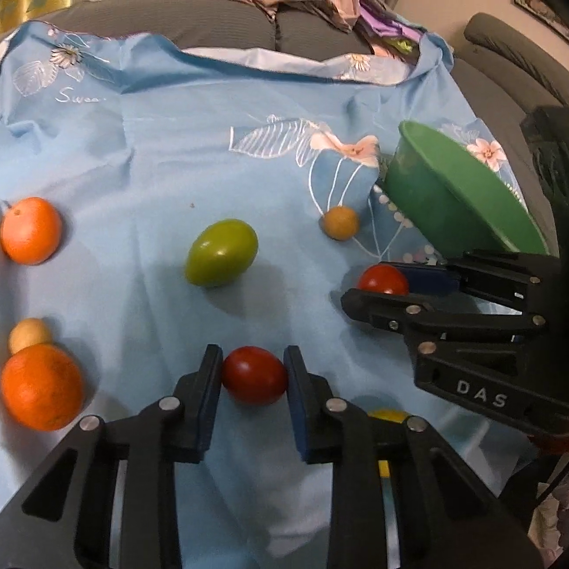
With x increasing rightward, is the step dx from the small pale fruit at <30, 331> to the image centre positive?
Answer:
yes
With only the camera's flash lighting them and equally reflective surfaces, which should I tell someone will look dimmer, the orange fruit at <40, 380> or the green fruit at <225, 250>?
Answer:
the green fruit
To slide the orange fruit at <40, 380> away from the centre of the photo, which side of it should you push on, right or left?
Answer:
right
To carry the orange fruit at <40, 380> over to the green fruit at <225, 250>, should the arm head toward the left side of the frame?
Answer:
no
